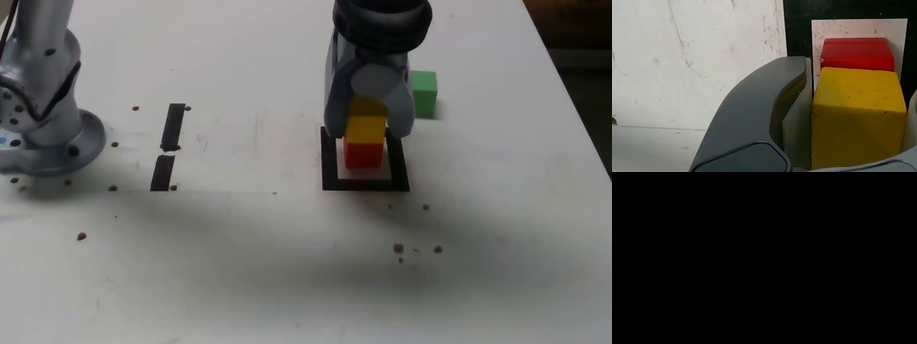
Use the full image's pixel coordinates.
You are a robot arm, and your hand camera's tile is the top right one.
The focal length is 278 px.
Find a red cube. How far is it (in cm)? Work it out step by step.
Pixel: (857, 53)
Opposite edges: (821, 51), (893, 55)
Apparent size = sqrt((893 - 821)**2 + (55 - 51)**2) = 72 px
Real size ~ 4.1 cm
Depth = focal length * real size / apparent size = 278 * 4.1 / 72 = 15.8 cm
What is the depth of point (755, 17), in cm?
18.5
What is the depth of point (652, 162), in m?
0.267
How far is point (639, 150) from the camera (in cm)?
26.1
